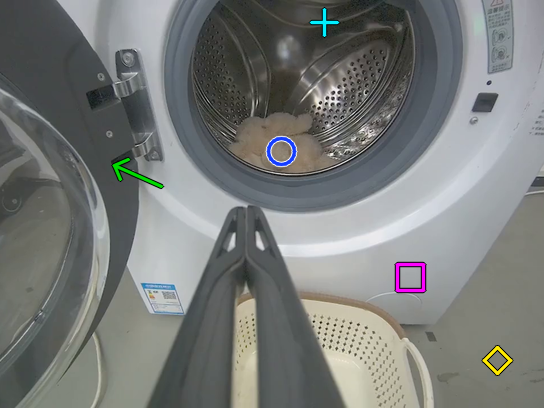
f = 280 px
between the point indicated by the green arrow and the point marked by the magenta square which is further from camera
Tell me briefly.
That's the point marked by the magenta square.
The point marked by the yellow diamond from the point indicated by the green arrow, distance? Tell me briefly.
30.4 inches or so.
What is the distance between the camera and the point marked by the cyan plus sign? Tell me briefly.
23.3 inches, roughly.
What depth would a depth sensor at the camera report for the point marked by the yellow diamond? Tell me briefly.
Roughly 22.5 inches.
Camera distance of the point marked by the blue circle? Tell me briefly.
I'd estimate 21.5 inches.
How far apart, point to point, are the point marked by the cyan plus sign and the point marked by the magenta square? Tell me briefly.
Straight line: 21.3 inches.
